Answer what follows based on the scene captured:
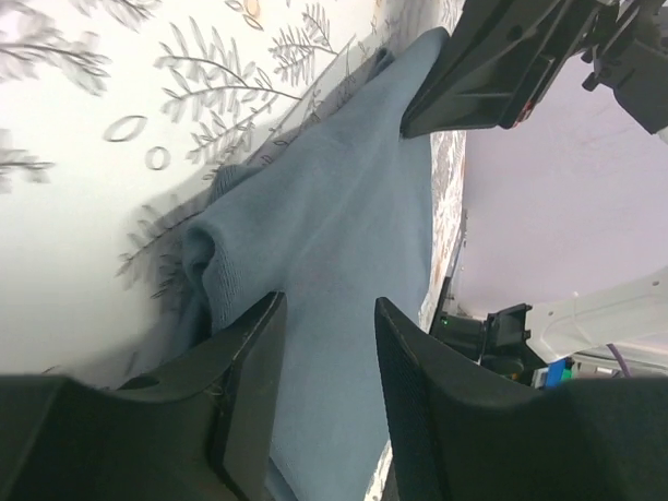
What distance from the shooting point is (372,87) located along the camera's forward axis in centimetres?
21.5

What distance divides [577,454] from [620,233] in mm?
869

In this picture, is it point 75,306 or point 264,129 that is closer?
point 75,306

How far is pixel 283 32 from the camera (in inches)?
5.87

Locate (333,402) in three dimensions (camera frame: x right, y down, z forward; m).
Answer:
(0.000, 0.069, 0.196)

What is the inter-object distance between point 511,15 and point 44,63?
23.8cm

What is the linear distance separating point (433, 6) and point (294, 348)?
0.324 metres

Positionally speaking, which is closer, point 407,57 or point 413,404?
point 413,404

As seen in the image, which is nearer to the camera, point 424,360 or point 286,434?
point 424,360

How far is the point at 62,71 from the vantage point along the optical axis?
0.080 metres

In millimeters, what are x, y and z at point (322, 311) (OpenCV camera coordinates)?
(-5, 26, 184)

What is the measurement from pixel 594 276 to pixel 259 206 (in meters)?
0.865

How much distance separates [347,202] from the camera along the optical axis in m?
0.196

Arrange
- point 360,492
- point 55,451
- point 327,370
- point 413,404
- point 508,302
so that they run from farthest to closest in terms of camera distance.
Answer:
point 508,302 → point 360,492 → point 327,370 → point 413,404 → point 55,451

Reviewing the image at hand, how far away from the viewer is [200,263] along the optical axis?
0.120 m

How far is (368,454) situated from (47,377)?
23.8cm

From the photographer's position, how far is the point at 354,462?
0.222 metres

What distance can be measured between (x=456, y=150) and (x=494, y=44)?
372mm

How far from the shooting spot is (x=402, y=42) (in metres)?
0.285

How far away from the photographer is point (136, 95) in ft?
0.316

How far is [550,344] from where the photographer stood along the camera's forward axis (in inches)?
21.44

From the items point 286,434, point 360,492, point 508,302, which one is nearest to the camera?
point 286,434

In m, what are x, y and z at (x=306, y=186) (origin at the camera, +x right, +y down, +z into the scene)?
(-0.011, -0.024, 0.162)
